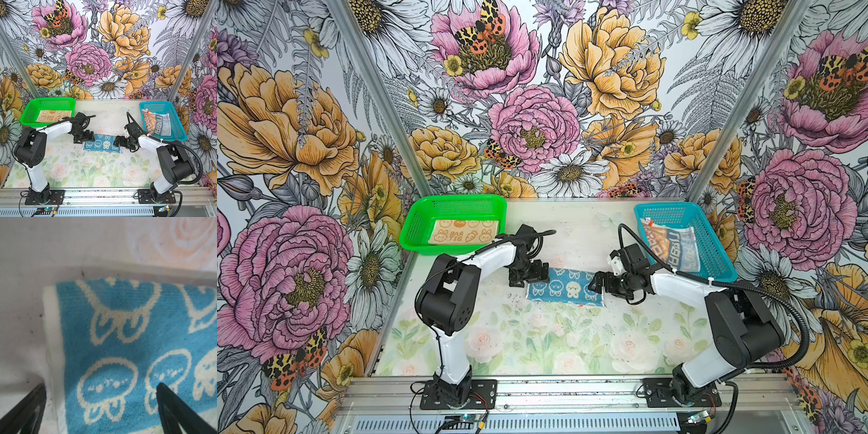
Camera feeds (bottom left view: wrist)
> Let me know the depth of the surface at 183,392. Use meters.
About 0.134 meters
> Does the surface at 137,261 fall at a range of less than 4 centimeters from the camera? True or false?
False
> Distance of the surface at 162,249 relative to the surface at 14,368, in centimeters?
About 12.4 centimeters
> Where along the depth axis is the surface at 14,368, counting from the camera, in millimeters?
About 82 millimeters
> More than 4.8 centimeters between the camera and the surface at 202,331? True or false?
True
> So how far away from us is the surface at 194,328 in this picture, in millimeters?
About 95 millimeters
